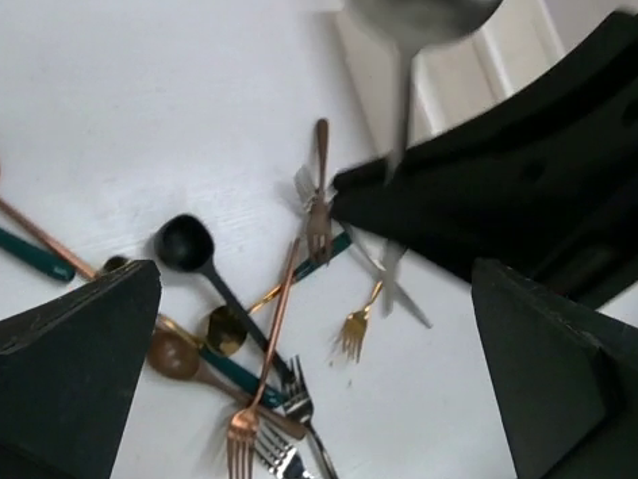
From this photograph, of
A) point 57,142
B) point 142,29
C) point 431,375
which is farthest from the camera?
point 431,375

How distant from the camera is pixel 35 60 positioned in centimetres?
42.1

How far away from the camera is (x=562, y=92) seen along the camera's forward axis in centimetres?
16.2

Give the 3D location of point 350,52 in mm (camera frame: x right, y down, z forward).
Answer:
(36, -210, 583)

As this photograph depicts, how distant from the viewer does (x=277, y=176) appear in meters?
0.51

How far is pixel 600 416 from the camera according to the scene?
0.08 metres

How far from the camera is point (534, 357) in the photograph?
0.10 meters

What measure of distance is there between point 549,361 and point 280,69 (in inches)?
19.43

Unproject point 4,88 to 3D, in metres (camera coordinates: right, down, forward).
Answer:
(-0.242, -0.116, 0.405)

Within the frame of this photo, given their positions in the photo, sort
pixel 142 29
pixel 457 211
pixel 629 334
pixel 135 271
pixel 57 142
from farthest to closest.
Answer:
pixel 142 29
pixel 57 142
pixel 457 211
pixel 135 271
pixel 629 334

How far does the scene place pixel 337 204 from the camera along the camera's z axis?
19.6 cm

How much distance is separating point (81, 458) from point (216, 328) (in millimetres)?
332

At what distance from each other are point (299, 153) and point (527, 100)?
375mm

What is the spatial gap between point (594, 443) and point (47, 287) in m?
0.39

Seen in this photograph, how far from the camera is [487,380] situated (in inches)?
23.39

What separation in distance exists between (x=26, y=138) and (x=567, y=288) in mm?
396

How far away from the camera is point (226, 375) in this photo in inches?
17.40

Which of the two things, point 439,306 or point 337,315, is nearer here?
point 337,315

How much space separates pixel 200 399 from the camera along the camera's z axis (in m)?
0.43

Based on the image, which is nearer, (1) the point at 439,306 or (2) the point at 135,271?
(2) the point at 135,271

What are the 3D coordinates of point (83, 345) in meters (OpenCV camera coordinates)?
(-0.048, 0.021, 0.109)

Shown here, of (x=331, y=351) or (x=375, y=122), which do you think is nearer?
(x=331, y=351)

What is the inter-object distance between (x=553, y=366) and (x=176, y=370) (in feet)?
1.18
